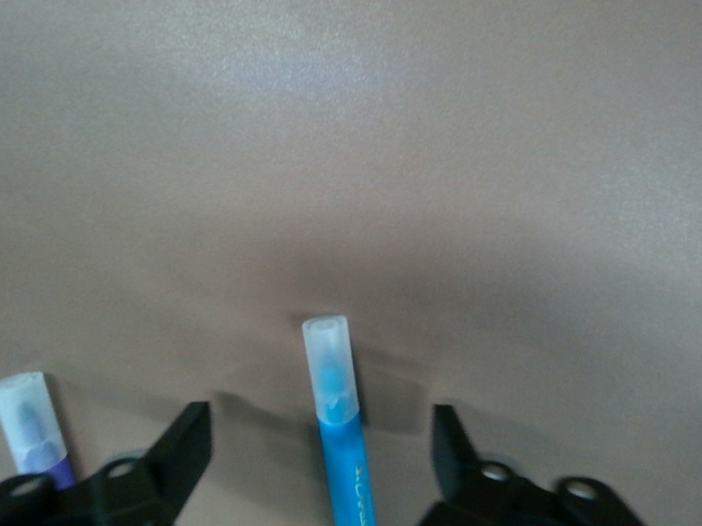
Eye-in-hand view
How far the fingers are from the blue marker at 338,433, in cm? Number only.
1.4

